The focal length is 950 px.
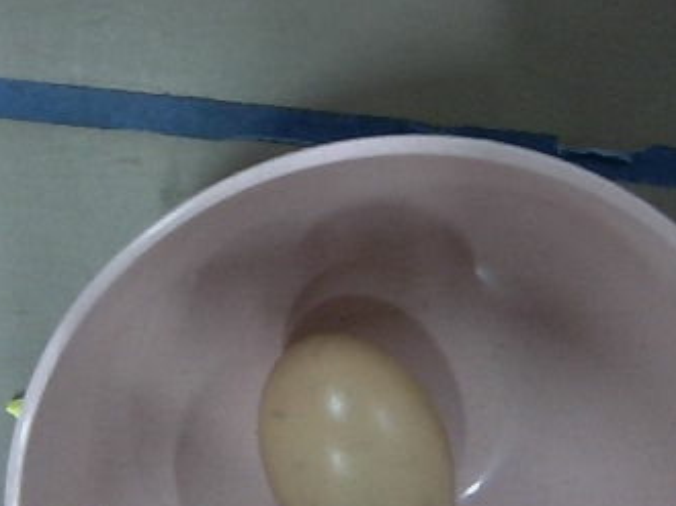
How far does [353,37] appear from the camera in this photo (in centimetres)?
22.7

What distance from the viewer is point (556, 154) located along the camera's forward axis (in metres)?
0.235

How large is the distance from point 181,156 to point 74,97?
1.16 inches

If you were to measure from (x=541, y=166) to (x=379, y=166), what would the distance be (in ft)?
0.099

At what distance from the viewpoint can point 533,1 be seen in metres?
0.226

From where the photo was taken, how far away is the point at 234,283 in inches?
8.86

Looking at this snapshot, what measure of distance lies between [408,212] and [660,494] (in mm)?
82

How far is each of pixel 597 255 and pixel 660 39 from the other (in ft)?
0.223

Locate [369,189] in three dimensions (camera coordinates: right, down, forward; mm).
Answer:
(7, -13, 201)

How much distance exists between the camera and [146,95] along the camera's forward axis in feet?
0.750

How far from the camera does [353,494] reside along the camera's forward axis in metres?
0.215

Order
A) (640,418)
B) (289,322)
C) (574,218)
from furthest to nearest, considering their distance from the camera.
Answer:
(289,322) > (640,418) > (574,218)

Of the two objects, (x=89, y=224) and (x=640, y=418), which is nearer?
(x=640, y=418)

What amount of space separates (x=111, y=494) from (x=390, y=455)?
0.062 m

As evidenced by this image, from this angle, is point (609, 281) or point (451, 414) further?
point (451, 414)

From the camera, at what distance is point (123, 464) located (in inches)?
8.57

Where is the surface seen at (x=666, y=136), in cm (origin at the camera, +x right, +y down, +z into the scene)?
(8.1, -2.9, 23.4)

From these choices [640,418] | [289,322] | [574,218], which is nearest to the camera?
[574,218]

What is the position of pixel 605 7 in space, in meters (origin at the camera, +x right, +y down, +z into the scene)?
(0.064, -0.059, 0.226)

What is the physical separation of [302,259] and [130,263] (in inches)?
2.62

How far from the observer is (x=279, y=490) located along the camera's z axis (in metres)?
0.223

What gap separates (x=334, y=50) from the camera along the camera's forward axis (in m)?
0.228

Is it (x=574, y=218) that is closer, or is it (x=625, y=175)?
(x=574, y=218)
